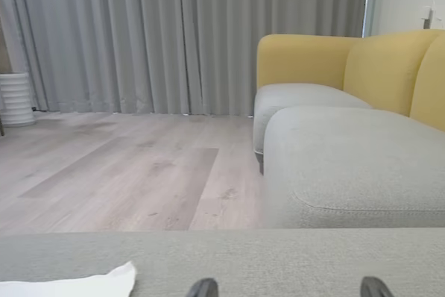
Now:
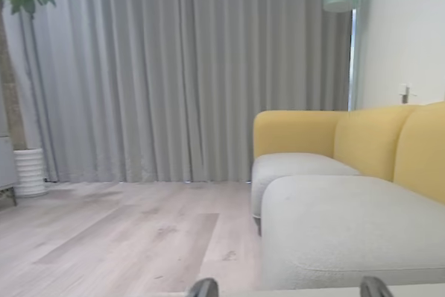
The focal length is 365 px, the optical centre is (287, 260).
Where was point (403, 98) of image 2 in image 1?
[425, 22]
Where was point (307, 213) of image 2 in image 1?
[316, 144]
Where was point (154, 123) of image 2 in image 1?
[149, 47]
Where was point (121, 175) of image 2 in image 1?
[115, 105]
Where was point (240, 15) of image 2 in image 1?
out of view
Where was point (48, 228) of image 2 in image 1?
[36, 160]
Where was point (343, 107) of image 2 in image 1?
[357, 33]
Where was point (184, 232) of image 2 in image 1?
[181, 167]
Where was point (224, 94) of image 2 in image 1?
[226, 14]
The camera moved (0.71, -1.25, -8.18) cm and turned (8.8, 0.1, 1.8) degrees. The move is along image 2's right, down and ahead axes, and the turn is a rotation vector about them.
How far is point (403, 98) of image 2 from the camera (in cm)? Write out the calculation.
Same point in image 1: (425, 22)
Lens distortion: too large to triangulate
Depth by eye ≈ 230.7 cm
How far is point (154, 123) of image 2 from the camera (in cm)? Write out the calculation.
Same point in image 1: (149, 47)
Lens distortion: too large to triangulate
Depth by eye ≈ 345.9 cm
